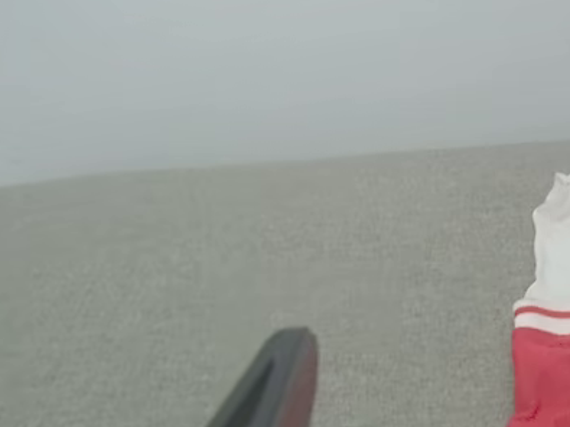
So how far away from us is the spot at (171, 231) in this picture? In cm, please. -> Estimated at 42.4 cm.
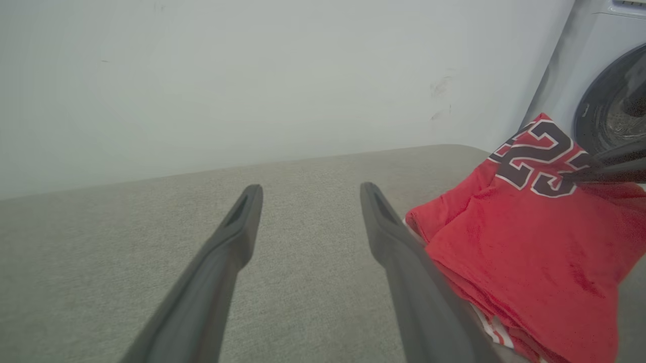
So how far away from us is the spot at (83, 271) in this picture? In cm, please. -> Estimated at 22.0 cm.
